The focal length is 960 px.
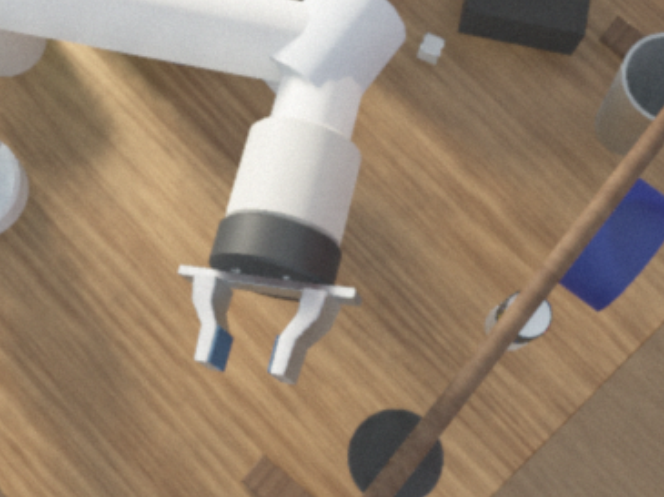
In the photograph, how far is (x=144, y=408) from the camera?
83.6 cm

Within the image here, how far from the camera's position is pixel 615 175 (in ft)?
2.092

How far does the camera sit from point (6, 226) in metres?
0.859

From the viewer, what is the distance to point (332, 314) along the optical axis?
576 millimetres
